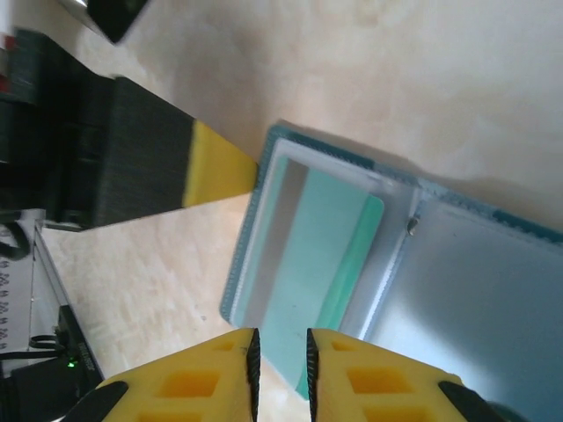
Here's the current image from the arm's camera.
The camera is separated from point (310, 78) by 14.6 centimetres.
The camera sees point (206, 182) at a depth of 14.1 centimetres.
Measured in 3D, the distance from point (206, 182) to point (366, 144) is 6.5 centimetres.
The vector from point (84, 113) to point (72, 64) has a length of 1.8 centimetres.
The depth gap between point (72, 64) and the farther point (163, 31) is 10.9 centimetres.
